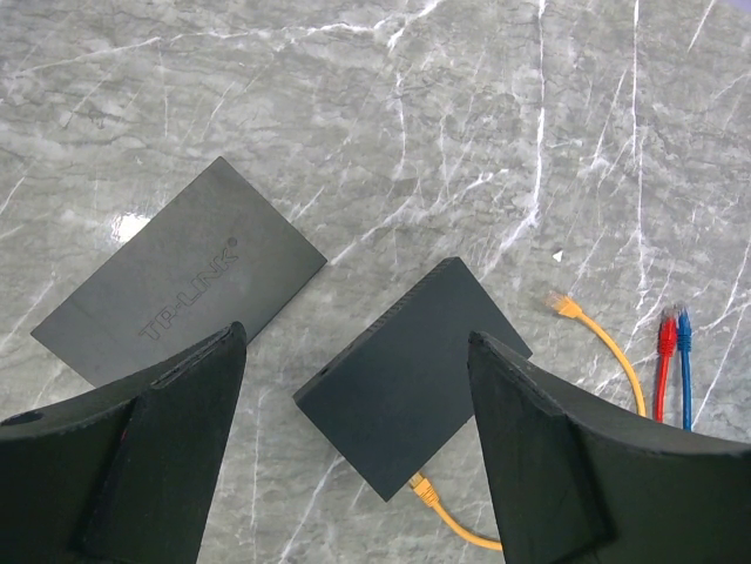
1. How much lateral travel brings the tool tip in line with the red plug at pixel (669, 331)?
Close to 273 millimeters right.
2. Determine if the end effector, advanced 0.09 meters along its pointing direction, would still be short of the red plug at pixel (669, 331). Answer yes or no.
yes
